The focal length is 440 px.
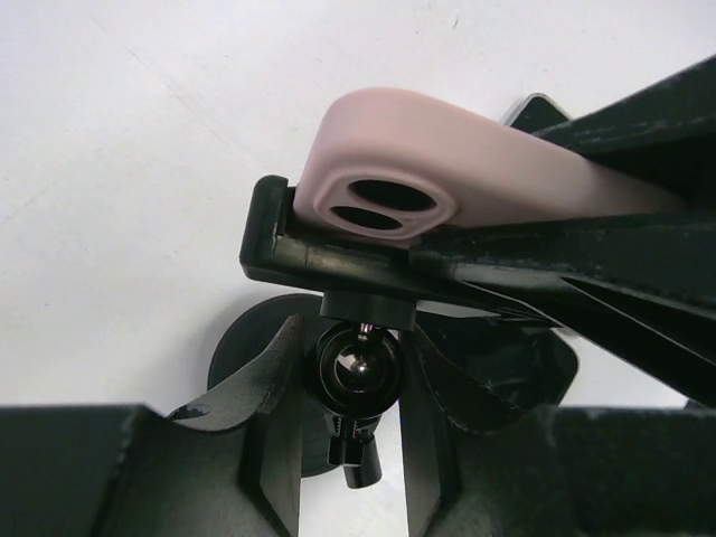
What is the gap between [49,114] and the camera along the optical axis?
0.285 m

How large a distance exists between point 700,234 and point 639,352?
0.043 metres

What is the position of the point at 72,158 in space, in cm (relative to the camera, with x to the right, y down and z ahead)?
(-18.7, -7.6, 28.2)

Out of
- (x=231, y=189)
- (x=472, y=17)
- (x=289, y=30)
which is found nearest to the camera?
(x=231, y=189)

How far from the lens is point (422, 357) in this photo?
10.5 cm

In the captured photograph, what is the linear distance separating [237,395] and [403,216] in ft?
0.165

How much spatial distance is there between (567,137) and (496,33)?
0.356 meters

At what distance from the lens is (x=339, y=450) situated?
0.132 metres

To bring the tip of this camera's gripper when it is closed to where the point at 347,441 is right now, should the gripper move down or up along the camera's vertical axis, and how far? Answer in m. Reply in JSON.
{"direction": "down", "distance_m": 0.033}

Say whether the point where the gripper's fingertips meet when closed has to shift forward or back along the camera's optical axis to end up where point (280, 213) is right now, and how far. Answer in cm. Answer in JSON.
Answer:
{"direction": "back", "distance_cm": 3.0}

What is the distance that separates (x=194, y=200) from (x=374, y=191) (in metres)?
0.236

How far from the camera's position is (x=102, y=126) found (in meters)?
0.290

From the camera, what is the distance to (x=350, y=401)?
0.128 m

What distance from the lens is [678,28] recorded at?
427 mm

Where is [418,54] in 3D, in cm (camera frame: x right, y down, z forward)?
(4.8, -18.1, 35.6)

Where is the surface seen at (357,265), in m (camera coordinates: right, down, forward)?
(-0.001, -0.003, 0.122)

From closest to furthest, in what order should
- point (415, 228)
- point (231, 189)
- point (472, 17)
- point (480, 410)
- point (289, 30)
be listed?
point (480, 410) < point (415, 228) < point (231, 189) < point (289, 30) < point (472, 17)

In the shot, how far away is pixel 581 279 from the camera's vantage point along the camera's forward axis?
0.254ft

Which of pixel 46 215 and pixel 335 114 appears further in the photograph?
pixel 46 215

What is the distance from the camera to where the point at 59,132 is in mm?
284

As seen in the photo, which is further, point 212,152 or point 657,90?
point 212,152

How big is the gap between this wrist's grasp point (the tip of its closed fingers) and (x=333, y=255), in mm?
36

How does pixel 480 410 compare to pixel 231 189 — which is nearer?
pixel 480 410

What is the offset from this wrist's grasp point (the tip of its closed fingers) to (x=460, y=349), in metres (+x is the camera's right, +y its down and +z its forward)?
(0.069, 0.033, 0.149)

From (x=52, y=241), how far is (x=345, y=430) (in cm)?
24.1

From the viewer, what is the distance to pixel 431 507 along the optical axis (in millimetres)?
68

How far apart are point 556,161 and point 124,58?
33.0cm
